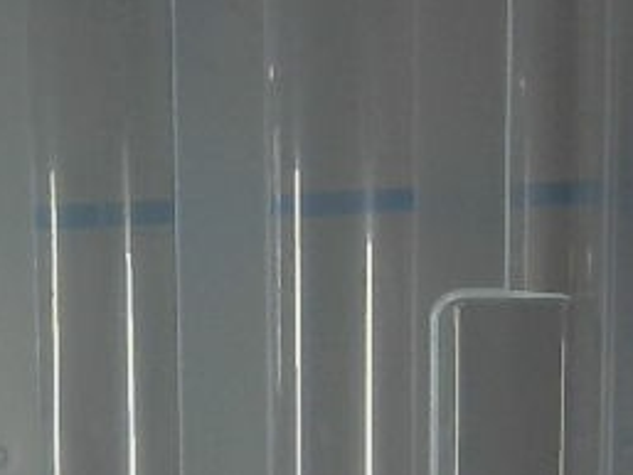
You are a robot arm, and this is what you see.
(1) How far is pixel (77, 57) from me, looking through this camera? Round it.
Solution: about 18 inches
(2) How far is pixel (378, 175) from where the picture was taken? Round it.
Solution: about 19 inches
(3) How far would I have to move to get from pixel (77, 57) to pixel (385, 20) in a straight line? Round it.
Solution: about 5 inches
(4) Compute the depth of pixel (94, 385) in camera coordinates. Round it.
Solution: about 19 inches
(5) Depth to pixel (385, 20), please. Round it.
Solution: about 19 inches
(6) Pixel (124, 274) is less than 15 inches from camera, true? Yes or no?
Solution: no
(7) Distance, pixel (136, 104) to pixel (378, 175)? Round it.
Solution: about 4 inches
